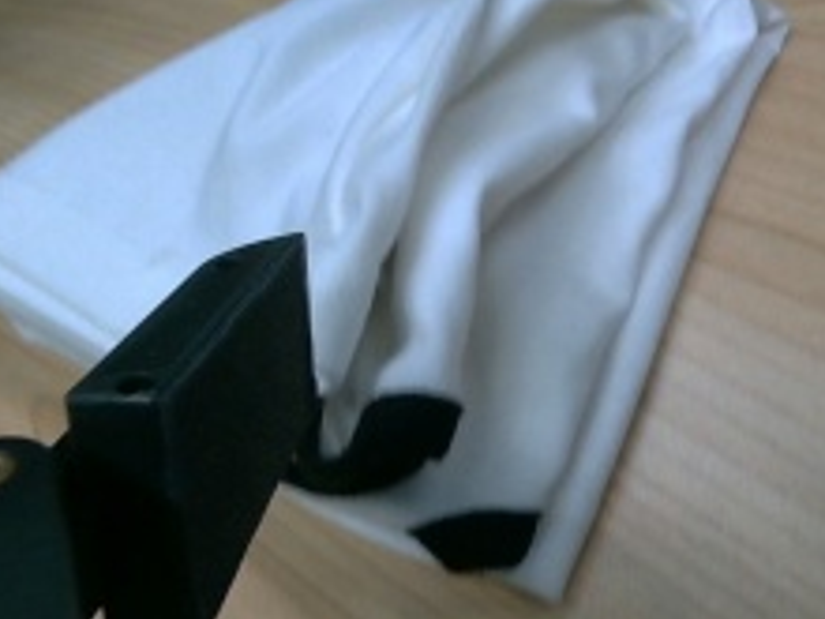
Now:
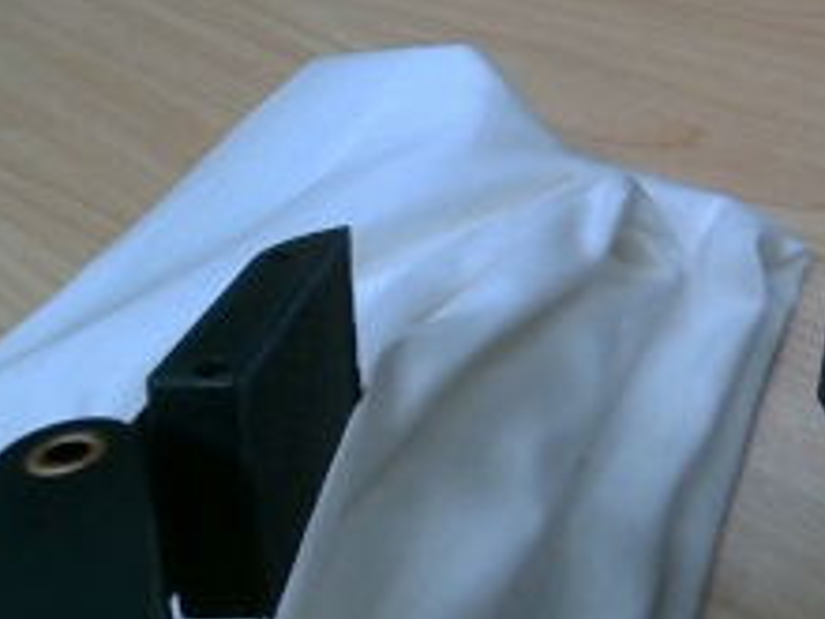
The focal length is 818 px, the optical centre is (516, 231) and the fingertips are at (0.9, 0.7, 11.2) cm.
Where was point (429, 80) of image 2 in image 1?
out of view
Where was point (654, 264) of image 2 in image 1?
[671, 13]
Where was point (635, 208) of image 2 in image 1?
out of view
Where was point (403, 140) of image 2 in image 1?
out of view
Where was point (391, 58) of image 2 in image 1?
out of view
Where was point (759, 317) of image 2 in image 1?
[750, 48]
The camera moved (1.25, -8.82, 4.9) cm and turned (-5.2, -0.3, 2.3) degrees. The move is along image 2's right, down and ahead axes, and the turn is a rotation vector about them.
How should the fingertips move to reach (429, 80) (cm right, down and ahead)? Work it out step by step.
Match in image 1: out of view, so can't triangulate
Depth ≈ 18.5 cm
Right of the camera = (x - centre x) × depth / focal length = (429 - 516) × 18.5 / 818 = -2.0 cm
Down from the camera = (y - centre y) × depth / focal length = (80 - 231) × 18.5 / 818 = -3.4 cm
From the fingertips = (right, down, depth) - fingertips = (-2.0, -3.4, 18.5) - (0.9, 0.7, 11.2) = (-2.9, -4.1, 7.3) cm
Between the fingers? no
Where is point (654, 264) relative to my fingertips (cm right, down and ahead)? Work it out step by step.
Match in image 1: (671, 13)
Lens distortion: small
With the camera's turn undone = (671, 13) rotated by (5.2, 0.3, -2.3) degrees = (669, -75)
Parallax in y = -75 - 264 = -339 px
Pixels from centre = -75 - 231 = -306 px
Depth = (focal length × move down - pixels from centre × move ahead) / parallax = (818 × (-8.82) - (-306) × 4.9) / (-339) = (-7214.76 - (-1499.4)) / (-339) = -5715.36 / (-339) = 16.9 cm
Right of the camera = (x - centre x) × depth / focal length = (654 - 516) × 16.9 / 818 = 2.9 cm
Down from the camera = (y - centre y) × depth / focal length = (264 - 231) × 16.9 / 818 = 0.7 cm
From the fingertips = (right, down, depth) - fingertips = (2.9, 0.7, 16.9) - (0.9, 0.7, 11.2) = (2.0, 0.0, 5.7) cm
Between the fingers? no
